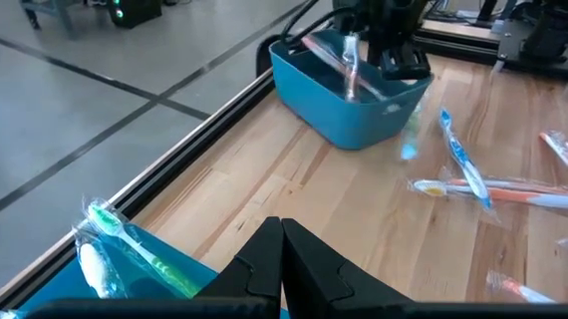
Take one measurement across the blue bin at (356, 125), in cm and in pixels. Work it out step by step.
Physical size ~ 18.6 cm
Edge pixels: (276, 87), (407, 117)
Apparent size = sqrt((407 - 276)**2 + (117 - 87)**2) = 134 px
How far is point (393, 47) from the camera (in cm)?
39.8
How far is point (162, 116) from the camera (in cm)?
204.5
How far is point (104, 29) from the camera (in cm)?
317.0
